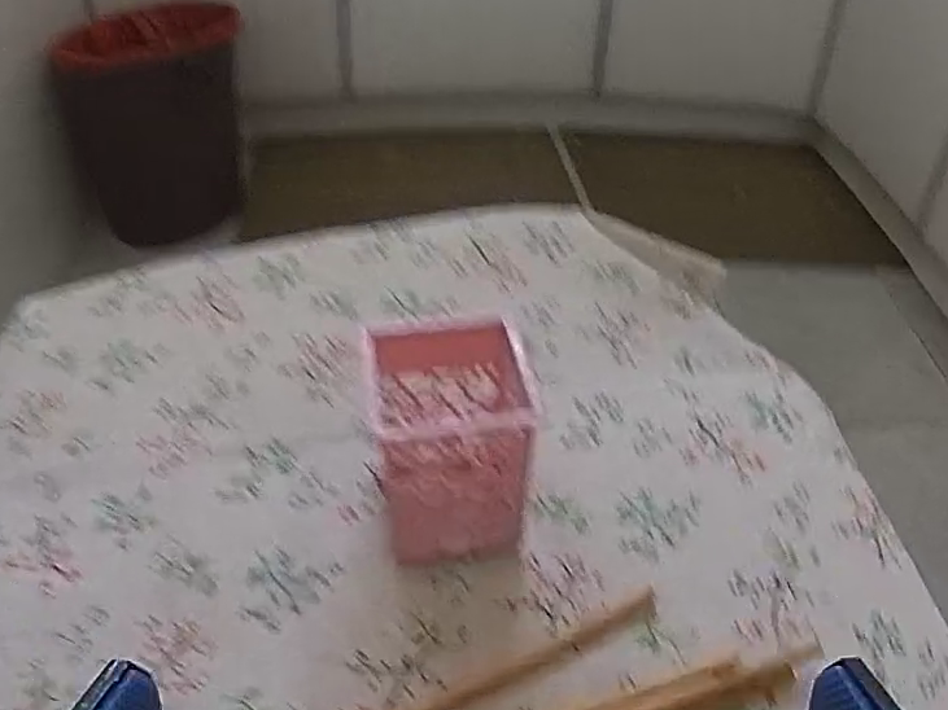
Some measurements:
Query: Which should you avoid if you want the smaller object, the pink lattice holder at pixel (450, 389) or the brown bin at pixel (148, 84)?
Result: the brown bin
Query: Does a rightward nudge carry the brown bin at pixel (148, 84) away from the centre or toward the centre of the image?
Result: toward the centre
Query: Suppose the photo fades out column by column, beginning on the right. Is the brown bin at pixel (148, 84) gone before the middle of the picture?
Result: no
